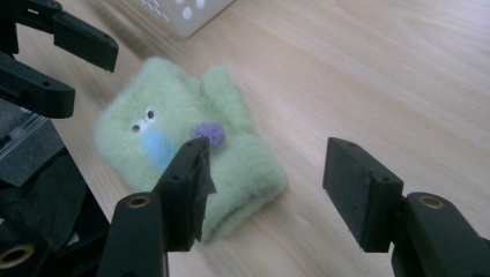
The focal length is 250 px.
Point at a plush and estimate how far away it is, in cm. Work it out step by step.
Position in the image: (172, 107)
Edge pixels: (131, 80), (256, 210)
Span in the image = √((256 - 131)² + (210 - 80)²) = 180 px
Real span ≈ 10.6 cm
Distance = focal length · real span / span in the image = 250 · 10.6 / 180 = 14.7 cm
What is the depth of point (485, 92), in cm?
14.8
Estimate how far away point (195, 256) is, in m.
0.149
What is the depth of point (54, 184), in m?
0.298
